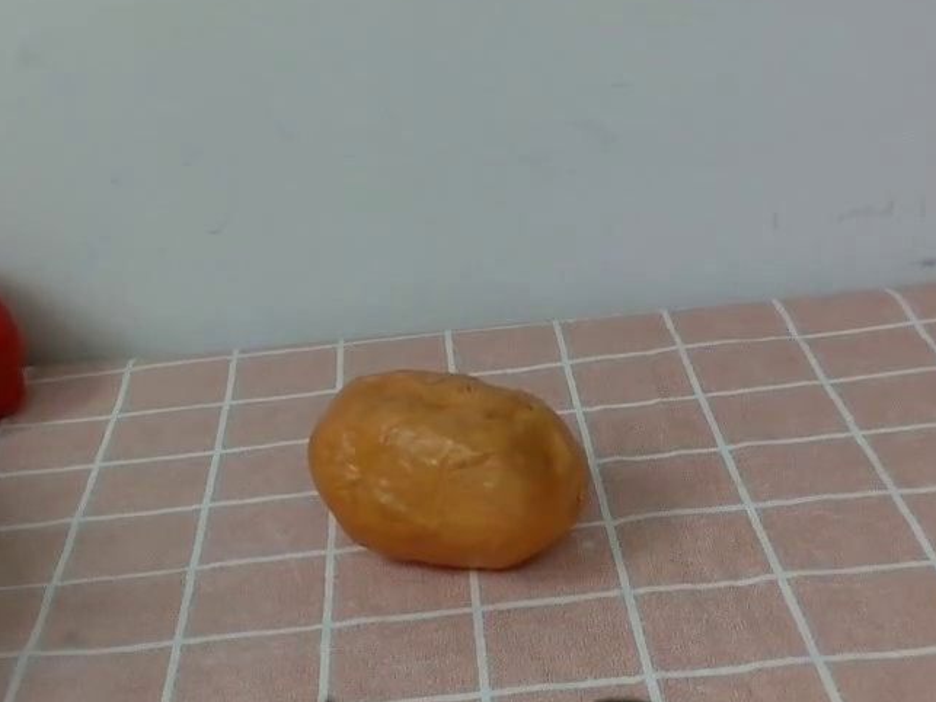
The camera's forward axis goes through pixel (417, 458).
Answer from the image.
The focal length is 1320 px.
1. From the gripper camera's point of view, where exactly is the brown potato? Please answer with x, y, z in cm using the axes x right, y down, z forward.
(0.7, 0.0, 36.8)
